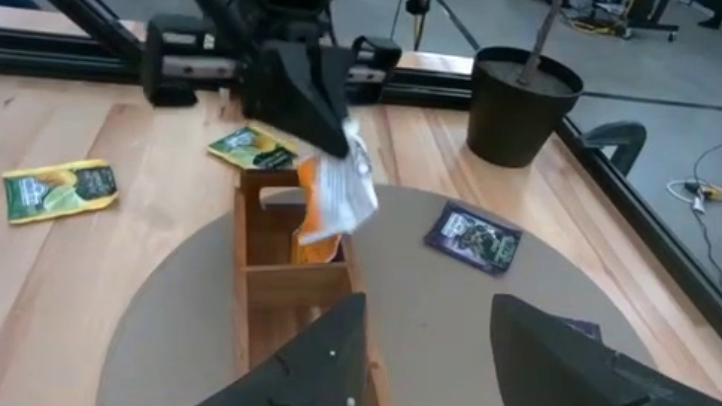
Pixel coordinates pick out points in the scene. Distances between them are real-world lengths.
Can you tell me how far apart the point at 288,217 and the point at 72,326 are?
158 millimetres

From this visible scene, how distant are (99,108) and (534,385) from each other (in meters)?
0.53

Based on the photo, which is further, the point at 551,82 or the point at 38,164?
the point at 551,82

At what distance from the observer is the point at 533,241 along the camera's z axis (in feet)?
1.44

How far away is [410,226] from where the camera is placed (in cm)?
43.1

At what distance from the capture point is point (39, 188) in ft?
1.31

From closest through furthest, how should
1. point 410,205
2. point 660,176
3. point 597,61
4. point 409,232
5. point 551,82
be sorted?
point 409,232, point 410,205, point 551,82, point 660,176, point 597,61

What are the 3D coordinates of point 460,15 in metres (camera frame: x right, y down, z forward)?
(0.776, -1.445, 3.782)

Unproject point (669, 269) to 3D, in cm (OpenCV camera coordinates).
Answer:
(29.0, 6.2, 43.1)

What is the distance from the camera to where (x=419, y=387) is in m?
0.31

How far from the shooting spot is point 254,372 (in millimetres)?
68

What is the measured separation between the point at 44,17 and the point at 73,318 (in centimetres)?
49.2

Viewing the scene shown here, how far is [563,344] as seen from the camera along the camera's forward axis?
0.249 feet

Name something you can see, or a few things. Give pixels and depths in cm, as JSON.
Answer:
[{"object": "orange-and-white sachet", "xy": [334, 191], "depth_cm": 29.9}]

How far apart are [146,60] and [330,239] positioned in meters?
0.15

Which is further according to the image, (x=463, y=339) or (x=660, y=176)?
(x=660, y=176)

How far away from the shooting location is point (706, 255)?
6.135 ft

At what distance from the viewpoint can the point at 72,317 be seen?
0.31 meters
